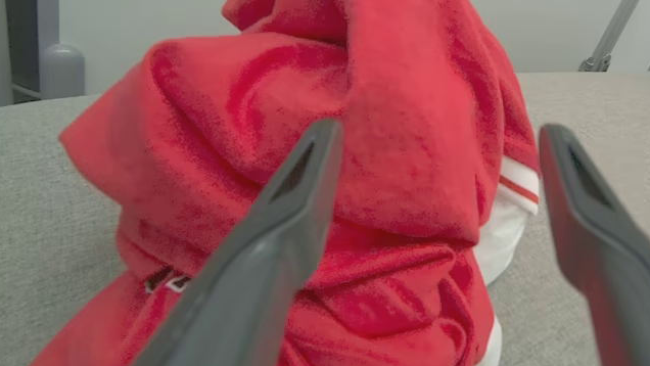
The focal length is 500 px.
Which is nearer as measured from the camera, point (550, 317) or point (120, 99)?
point (120, 99)

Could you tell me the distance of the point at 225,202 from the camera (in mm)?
140

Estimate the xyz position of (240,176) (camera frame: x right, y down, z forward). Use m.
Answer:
(-0.022, -0.002, 0.144)

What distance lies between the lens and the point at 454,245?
0.149m

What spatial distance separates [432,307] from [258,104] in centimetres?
7.5

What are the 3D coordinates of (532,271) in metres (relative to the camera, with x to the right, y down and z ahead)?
(0.112, 0.050, 0.263)

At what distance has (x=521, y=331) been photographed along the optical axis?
23.4 centimetres

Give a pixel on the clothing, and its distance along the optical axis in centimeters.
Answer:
(367,156), 13.7 centimeters

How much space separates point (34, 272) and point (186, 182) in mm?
125

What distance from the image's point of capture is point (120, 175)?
0.501ft

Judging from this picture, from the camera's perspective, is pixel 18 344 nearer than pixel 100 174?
No

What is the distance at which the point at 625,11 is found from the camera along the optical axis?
1.032 m

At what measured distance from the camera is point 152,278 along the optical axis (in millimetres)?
170

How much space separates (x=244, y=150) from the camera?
0.456 ft

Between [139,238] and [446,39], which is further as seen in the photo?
[139,238]

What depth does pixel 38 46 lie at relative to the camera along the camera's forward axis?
56.8 cm

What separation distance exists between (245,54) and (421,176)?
0.060 metres

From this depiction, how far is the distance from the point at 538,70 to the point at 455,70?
997mm
